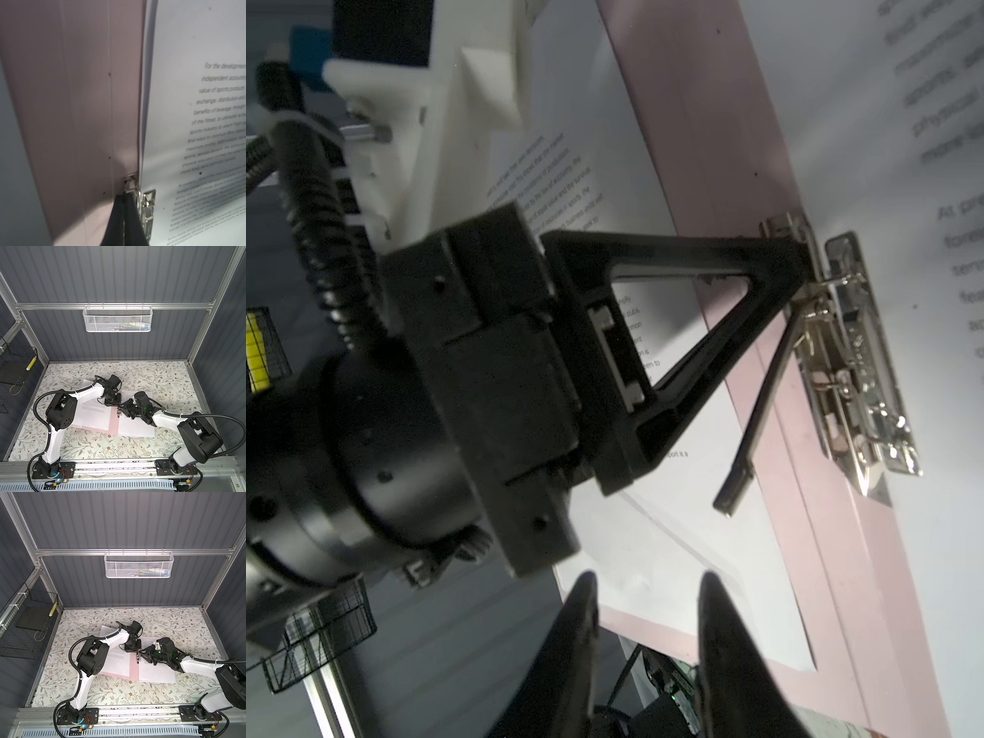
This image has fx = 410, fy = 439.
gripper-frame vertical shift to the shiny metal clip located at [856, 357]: Up 31mm.
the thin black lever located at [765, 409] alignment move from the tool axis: Right 40mm, up 11mm.
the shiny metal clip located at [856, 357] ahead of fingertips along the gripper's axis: 52mm.
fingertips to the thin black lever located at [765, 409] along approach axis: 55mm.
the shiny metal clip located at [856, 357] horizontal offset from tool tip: Right 65mm.
